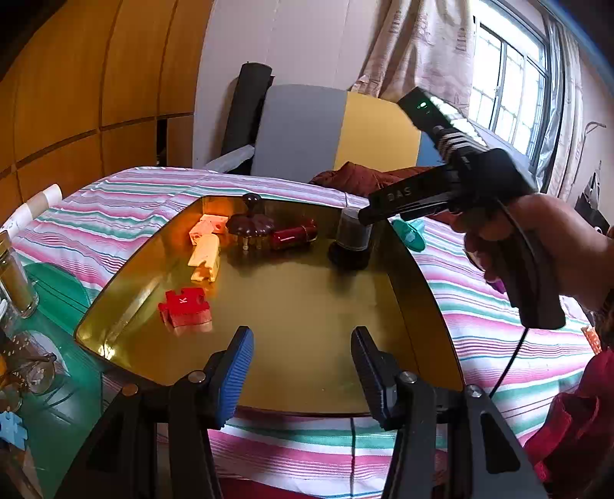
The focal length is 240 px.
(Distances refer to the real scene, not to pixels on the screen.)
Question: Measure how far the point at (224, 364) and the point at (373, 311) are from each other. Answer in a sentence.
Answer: It's about 7.3 inches.

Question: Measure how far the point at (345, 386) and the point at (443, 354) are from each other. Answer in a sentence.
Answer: It's about 3.2 inches.

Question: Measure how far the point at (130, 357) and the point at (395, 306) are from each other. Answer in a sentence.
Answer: It's about 10.6 inches.

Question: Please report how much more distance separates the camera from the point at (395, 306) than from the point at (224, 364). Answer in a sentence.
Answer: That's about 6.4 inches.

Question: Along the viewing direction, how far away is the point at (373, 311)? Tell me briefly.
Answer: 9.3 inches or so.

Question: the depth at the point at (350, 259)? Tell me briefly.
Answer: Close to 11.5 inches.

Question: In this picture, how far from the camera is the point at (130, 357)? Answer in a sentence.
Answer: Its depth is about 5.9 inches.

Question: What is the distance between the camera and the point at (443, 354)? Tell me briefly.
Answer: 5.8 inches or so.

